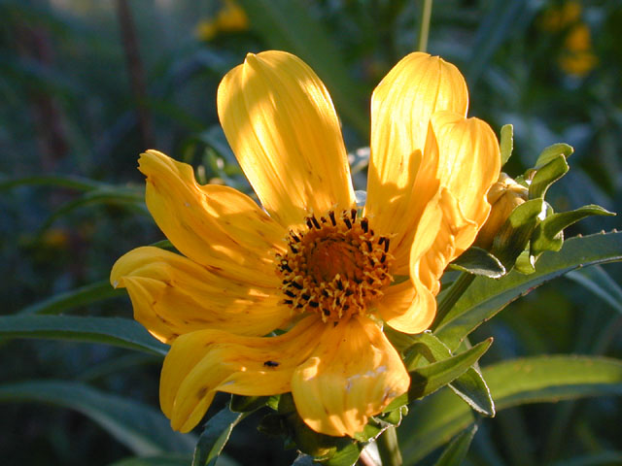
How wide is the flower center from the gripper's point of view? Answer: 14 millimetres
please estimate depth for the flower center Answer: 129 millimetres
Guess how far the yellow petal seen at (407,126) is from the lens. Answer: 121 millimetres
